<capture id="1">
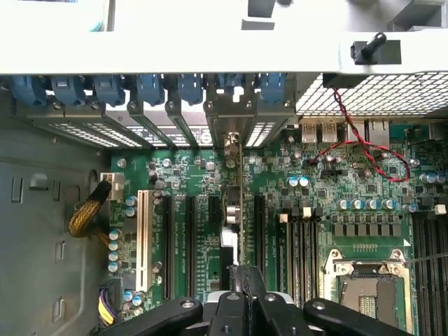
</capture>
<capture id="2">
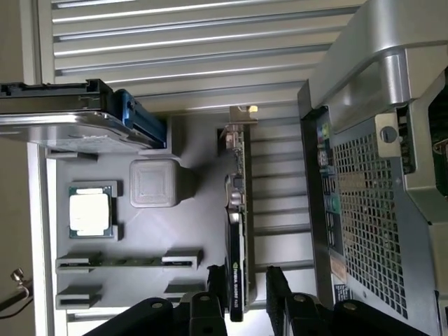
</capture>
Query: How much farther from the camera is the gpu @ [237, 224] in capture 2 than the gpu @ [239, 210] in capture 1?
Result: 3.9 cm
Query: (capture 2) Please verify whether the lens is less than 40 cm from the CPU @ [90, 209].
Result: Yes
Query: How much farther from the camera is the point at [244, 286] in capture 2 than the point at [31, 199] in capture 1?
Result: 5.7 cm
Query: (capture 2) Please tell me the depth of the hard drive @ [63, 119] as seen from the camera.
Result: 15.9 cm
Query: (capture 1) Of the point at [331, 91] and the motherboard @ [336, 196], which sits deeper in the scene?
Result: The motherboard @ [336, 196]
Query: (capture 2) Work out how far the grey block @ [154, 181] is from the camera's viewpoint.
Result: 16.2 cm
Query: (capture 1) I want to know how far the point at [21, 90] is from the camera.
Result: 13.3 cm
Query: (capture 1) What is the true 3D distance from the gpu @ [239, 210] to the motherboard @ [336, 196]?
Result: 11.5 cm
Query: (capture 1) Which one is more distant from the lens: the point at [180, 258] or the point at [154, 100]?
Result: The point at [180, 258]
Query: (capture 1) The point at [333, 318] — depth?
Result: 9.1 cm
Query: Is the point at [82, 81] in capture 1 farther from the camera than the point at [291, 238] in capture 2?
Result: No
